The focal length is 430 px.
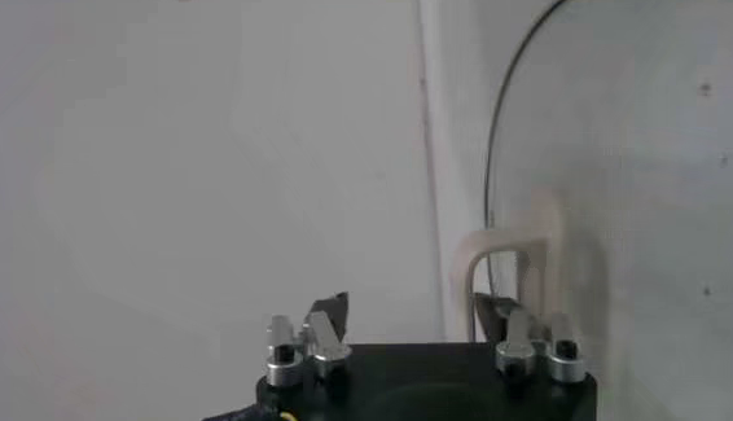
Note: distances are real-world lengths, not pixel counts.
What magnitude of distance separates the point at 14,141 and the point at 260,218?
0.953 ft

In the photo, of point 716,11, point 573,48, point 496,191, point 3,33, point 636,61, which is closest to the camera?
point 716,11

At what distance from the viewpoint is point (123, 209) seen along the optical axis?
532 millimetres

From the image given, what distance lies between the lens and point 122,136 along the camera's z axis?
51.5 cm

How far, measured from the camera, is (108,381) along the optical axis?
57.9cm

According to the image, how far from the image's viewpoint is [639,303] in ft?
0.54

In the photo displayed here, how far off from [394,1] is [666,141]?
1.411 feet

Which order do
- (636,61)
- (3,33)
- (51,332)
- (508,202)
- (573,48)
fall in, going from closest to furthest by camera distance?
(636,61) → (573,48) → (508,202) → (3,33) → (51,332)

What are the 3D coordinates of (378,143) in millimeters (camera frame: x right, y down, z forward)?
(16, -84, 533)

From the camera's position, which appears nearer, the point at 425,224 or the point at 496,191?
the point at 496,191

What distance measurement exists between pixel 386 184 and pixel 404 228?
0.207ft

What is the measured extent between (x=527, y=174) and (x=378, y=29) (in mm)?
328

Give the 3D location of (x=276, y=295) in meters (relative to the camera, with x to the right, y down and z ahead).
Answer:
(-0.117, 0.112, 0.566)

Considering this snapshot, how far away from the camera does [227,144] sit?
0.52 meters

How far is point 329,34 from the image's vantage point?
19.81 inches

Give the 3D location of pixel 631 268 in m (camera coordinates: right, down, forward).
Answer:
(0.108, 0.024, 0.167)

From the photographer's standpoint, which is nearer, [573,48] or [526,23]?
[573,48]

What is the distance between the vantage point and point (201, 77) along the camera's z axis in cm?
50.5

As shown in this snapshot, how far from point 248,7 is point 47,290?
427mm

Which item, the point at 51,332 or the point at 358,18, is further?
the point at 51,332

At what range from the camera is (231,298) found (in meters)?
0.56

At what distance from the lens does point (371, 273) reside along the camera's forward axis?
56.7cm
